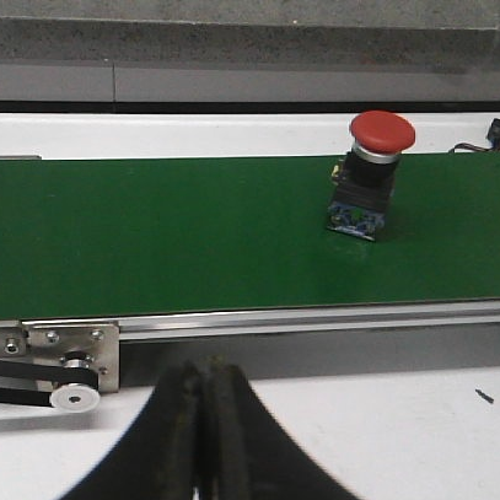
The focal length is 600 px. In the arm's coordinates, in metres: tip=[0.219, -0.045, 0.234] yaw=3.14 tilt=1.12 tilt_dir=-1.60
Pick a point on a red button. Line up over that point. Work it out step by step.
Red button: at (383, 132)
Going straight down, the gripper lands: below the picture
Gap right in the picture ~ 0.119 m
Gap up in the picture ~ 0.255 m
Picture right, in the arm's axes = (cos(yaw), sin(yaw)) = (cos(3.14), sin(3.14)) = (-1.000, 0.002)
Picture up, in the arm's axes = (-sin(yaw), cos(yaw)) = (-0.002, -1.000)
Move = gap right * picture right + gap up * picture up = 0.119 * (-1.000, 0.002) + 0.255 * (-0.002, -1.000) = (-0.120, -0.255) m
New position = tip + move = (0.219, -0.045) + (-0.120, -0.255) = (0.099, -0.300) m
Length of the move = sqrt((-0.120)**2 + (-0.255)**2) = 0.282 m
Lined up to begin with (within 0.02 m)? 0.282 >= 0.02, so no
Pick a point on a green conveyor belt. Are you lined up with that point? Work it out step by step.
Green conveyor belt: at (28, 238)
Going straight down, the gripper lands: below the picture
Gap right in the picture ~ -0.092 m
Gap up in the picture ~ 0.221 m
Picture right, in the arm's axes = (cos(yaw), sin(yaw)) = (cos(3.14), sin(3.14)) = (-1.000, 0.002)
Picture up, in the arm's axes = (-sin(yaw), cos(yaw)) = (-0.002, -1.000)
Move = gap right * picture right + gap up * picture up = -0.092 * (-1.000, 0.002) + 0.221 * (-0.002, -1.000) = (0.092, -0.221) m
New position = tip + move = (0.219, -0.045) + (0.092, -0.221) = (0.311, -0.266) m
Length of the move = sqrt(0.092**2 + (-0.221)**2) = 0.239 m
Lined up (within 0.02 m)? 0.239 >= 0.02, so no
